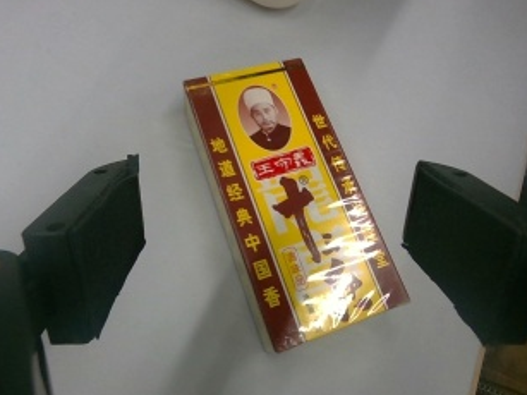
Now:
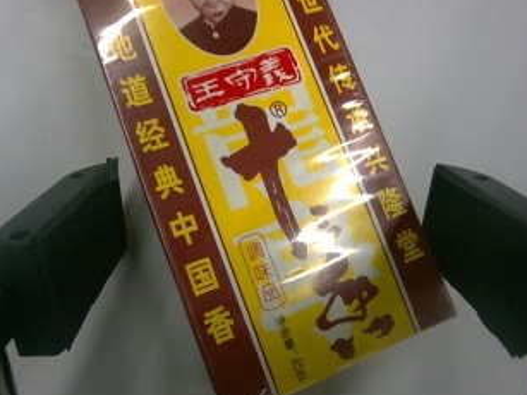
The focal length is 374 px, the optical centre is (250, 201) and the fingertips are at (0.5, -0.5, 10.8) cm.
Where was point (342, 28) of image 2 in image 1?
[339, 136]
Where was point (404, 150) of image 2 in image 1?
[380, 207]
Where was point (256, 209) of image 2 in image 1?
[291, 234]
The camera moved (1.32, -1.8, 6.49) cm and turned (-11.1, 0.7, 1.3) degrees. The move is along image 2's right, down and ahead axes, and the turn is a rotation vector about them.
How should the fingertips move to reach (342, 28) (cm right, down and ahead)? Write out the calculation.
In image 1: (339, 136)
Lens distortion: small, but there's too little parallax to triangulate reliably
Estimated depth: about 12.0 cm
Right of the camera = (x - centre x) * depth / focal length = (342 - 250) * 12.0 / 374 = 3.0 cm
Down from the camera = (y - centre y) * depth / focal length = (28 - 201) * 12.0 / 374 = -5.6 cm
From the fingertips = (right, down, depth) - fingertips = (3.0, -5.6, 12.0) - (0.5, -0.5, 10.8) = (2.5, -5.1, 1.2) cm
Would the fingertips close on that exact spot? no
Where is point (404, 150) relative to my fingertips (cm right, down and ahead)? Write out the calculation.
In image 1: (380, 207)
Lens distortion: small
With the camera's turn undone = (380, 207) rotated by (11.1, -0.7, -1.3) degrees = (376, 131)
Disparity in x = 376 - 404 = -28 px
Pixels from centre = 376 - 250 = 126 px
Depth = (focal length * move right - pixels from centre * move ahead) / disparity = (374 * 1.32 - 126 * 6.49) / (-28) = (493.68 - 817.74) / (-28) = -324.06 / (-28) = 11.6 cm
Right of the camera = (x - centre x) * depth / focal length = (404 - 250) * 11.6 / 374 = 4.8 cm
Down from the camera = (y - centre y) * depth / focal length = (150 - 201) * 11.6 / 374 = -1.6 cm
From the fingertips = (right, down, depth) - fingertips = (4.8, -1.6, 11.6) - (0.5, -0.5, 10.8) = (4.3, -1.1, 0.8) cm
Would the fingertips close on that exact spot? maybe
